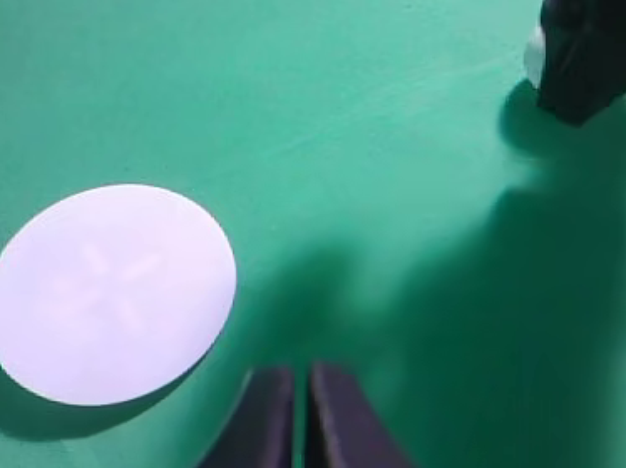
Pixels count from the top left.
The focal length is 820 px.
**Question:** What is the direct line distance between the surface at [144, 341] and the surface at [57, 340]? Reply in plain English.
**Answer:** Roughly 1.6 in in a straight line.

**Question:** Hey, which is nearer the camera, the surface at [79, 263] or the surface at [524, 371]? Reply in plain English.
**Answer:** The surface at [524, 371], it seems.

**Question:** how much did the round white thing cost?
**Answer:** Can't tell from the photo.

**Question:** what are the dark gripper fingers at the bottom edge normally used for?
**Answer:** Grasping and holding objects.

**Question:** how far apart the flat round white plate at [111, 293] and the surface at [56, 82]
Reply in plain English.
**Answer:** 6.4 in or so.

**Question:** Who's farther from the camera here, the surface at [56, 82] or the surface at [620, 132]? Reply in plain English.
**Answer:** It would be the surface at [56, 82].

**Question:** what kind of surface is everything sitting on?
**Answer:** It's a smooth, plain green surface.

